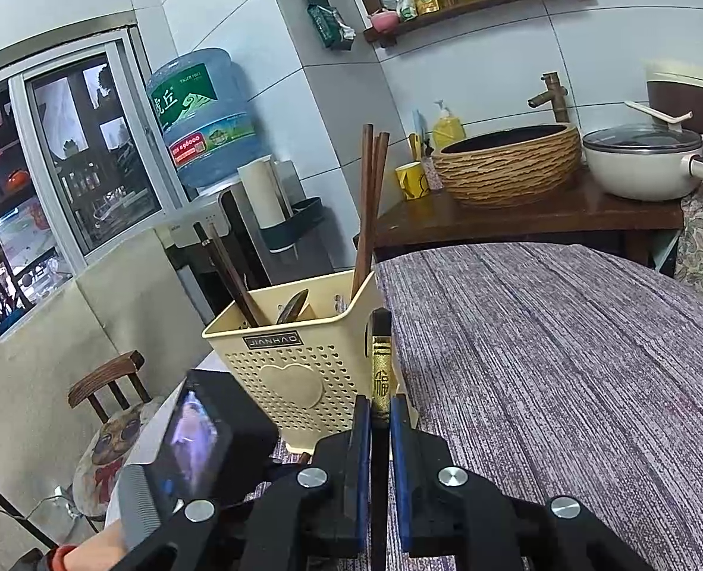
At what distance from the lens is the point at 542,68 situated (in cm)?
82.7

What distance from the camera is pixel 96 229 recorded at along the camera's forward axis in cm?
91.0

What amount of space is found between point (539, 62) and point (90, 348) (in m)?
1.511

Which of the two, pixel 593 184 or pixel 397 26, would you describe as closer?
pixel 593 184

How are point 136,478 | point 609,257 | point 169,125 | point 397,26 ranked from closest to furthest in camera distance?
point 136,478 → point 609,257 → point 169,125 → point 397,26

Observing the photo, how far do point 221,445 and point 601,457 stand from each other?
0.261 metres

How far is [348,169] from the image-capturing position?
960mm

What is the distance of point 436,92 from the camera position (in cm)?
105.1

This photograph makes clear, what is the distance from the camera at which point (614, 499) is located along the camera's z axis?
0.171m

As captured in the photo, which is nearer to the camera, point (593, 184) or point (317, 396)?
point (317, 396)

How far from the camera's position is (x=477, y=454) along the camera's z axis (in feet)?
0.863

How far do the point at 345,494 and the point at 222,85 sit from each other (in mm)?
1023

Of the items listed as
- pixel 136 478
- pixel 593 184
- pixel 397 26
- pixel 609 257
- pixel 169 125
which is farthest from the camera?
pixel 397 26

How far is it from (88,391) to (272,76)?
3.150ft

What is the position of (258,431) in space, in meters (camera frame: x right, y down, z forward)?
(-0.045, 0.068, 0.160)

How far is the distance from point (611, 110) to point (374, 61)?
30.08 inches

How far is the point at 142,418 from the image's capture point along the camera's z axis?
0.712 metres

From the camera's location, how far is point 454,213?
0.842m

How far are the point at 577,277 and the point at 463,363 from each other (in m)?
0.216

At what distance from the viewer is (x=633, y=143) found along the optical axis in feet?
1.617

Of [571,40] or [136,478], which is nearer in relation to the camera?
[136,478]

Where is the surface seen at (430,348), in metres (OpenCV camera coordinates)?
(0.092, 0.073, 0.416)

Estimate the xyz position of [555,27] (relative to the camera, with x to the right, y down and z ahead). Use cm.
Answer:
(55.9, -75.9, 73.1)
